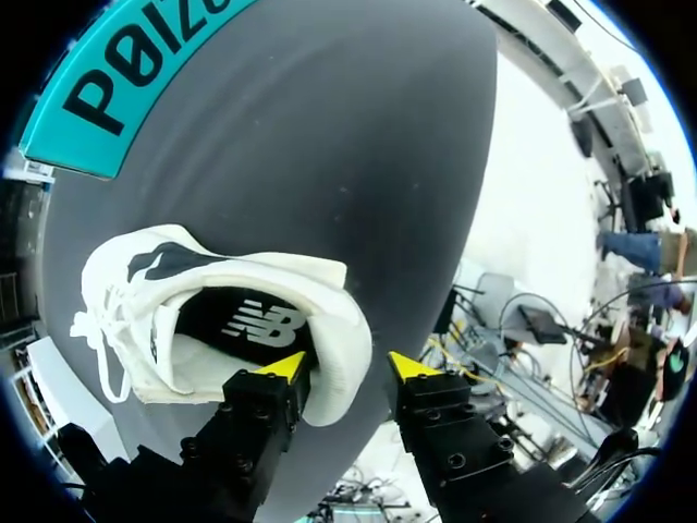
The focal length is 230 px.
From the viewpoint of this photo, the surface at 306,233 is 7.3 inches away.
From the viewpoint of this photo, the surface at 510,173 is 39.6 inches away.
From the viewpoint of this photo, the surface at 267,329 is 5.9 inches away.
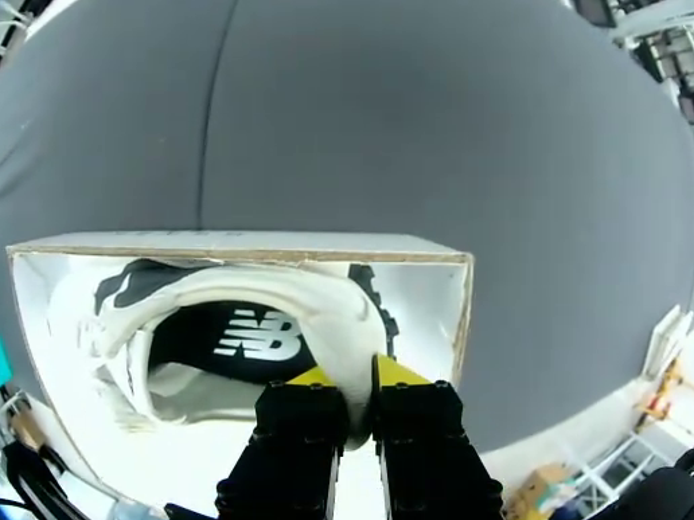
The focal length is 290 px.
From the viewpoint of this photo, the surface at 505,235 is 9.7 inches away.
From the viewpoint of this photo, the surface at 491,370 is 10.8 inches away.
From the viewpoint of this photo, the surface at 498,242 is 9.7 inches away.
